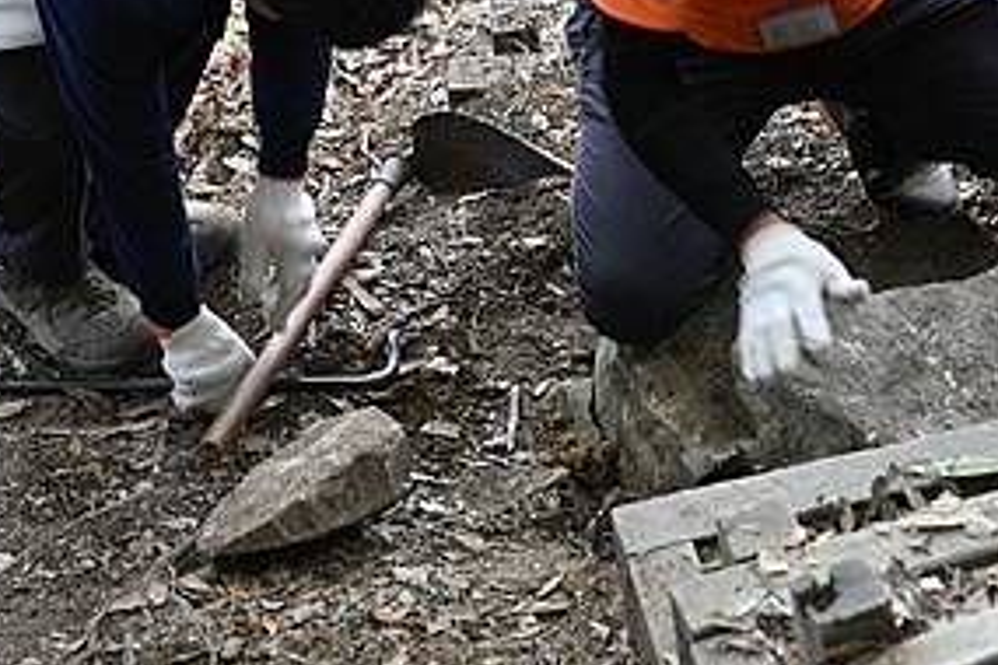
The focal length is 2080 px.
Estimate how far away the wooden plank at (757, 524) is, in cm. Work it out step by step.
Endpoints: (716, 537), (799, 511)
True span ≈ 10.3 cm
Apparent span = √((799 - 716)² + (537 - 511)²) = 87 px
Depth = focal length · true span / apparent span = 2080 · 10.3 / 87 = 246.3 cm
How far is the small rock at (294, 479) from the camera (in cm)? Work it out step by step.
Endpoints: (199, 556), (405, 433)
True span ≈ 35.6 cm
Apparent span = √((405 - 199)² + (556 - 433)²) = 240 px
Depth = focal length · true span / apparent span = 2080 · 35.6 / 240 = 308.5 cm
